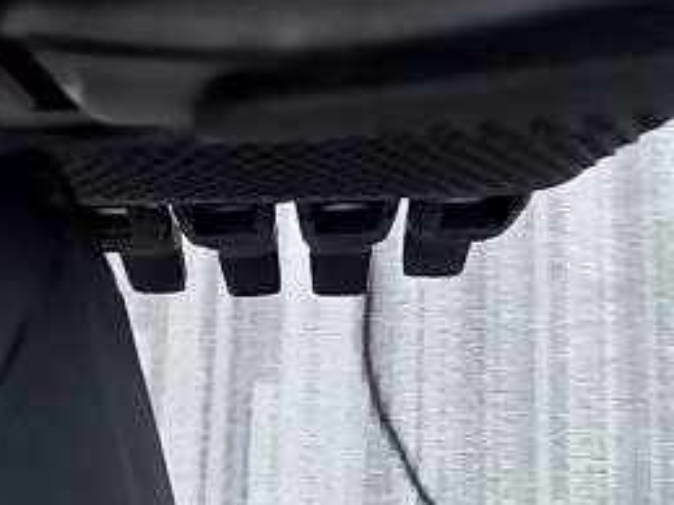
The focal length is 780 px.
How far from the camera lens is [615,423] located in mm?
659

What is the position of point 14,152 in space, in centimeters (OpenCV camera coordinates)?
(-2.4, -0.7, 5.9)

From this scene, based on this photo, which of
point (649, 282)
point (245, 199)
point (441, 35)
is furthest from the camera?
point (649, 282)

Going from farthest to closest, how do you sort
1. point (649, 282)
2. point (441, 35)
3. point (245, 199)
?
point (649, 282) > point (245, 199) > point (441, 35)

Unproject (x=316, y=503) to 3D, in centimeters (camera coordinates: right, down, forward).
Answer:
(-1.6, 22.0, 66.4)

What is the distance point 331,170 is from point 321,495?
0.63 meters

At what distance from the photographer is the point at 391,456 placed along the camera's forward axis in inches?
26.38

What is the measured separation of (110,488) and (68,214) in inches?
0.95

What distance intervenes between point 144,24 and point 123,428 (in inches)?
1.43

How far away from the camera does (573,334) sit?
0.69 m

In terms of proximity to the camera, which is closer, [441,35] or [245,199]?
[441,35]

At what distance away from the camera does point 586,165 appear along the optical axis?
0.260 feet

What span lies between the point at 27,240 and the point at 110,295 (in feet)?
0.06

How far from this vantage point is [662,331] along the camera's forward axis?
677 mm

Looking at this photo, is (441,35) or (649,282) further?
(649,282)

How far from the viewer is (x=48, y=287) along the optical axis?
6.1 cm

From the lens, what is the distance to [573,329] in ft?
2.26

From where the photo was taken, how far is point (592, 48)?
0.189ft

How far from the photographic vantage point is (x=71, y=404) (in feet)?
0.21

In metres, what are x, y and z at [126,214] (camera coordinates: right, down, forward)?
(-0.022, -0.004, 0.084)
